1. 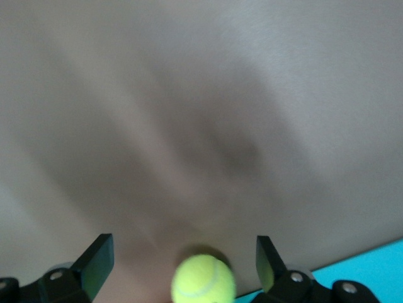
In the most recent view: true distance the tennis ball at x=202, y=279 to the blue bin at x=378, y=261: 0.185 meters.
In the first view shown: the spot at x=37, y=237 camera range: 0.324 meters.
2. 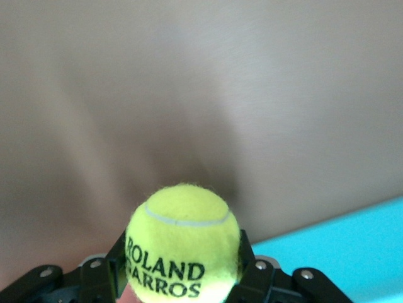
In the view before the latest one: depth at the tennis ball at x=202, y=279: 0.244 meters.
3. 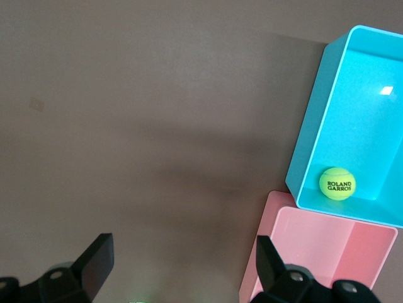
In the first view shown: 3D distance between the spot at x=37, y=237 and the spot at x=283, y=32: 0.382 meters.
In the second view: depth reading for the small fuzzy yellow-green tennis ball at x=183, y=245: 0.111 meters.
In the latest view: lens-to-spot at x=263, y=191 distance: 0.555 meters.
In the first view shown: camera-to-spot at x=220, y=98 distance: 0.233 meters.
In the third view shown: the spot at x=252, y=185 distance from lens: 0.551 meters.
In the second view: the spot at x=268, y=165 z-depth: 0.218 meters.
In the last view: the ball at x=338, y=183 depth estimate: 0.491 meters.
